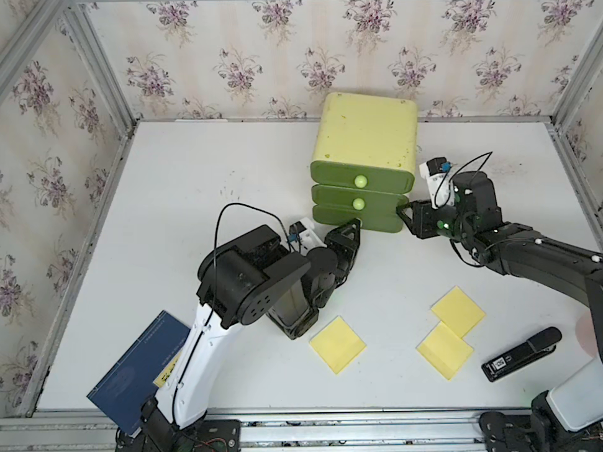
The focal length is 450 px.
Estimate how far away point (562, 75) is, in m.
1.18
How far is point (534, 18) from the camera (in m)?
1.06
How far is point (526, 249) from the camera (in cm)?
62.5
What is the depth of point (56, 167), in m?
0.97
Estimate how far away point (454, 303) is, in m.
0.91
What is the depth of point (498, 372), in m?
0.80
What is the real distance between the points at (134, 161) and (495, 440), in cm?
99.4
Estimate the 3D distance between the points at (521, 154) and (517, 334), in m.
0.48
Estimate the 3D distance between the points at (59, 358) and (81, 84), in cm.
59.2
